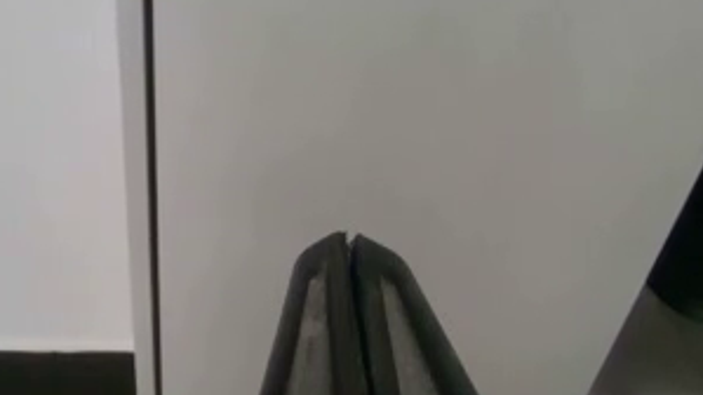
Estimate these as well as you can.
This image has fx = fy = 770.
Operator: Camera distance of the spot at pixel (473, 295)?
Robot: 40.0 cm
Operator: does the spot at pixel (511, 264) exceed 80 cm in distance from the camera
Robot: nope
Operator: From where this photo was taken, how far away is the spot at pixel (591, 17)?
Robot: 32.3 cm
Operator: What distance separates the spot at pixel (588, 10) from the spot at pixel (511, 264)?
Robot: 13.0 cm
